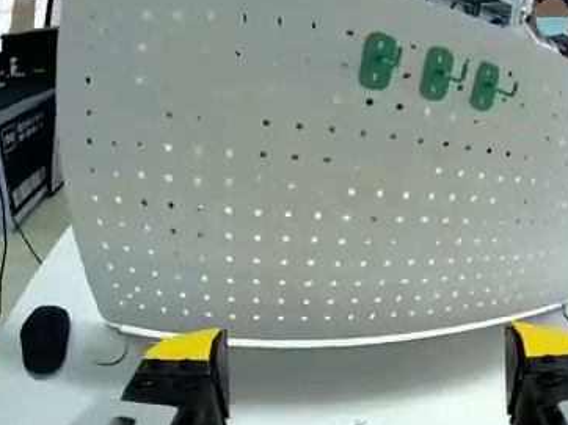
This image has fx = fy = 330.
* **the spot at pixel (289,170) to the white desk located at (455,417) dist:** 30.8 cm
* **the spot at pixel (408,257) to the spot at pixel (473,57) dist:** 20.4 cm
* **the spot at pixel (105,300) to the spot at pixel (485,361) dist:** 46.0 cm
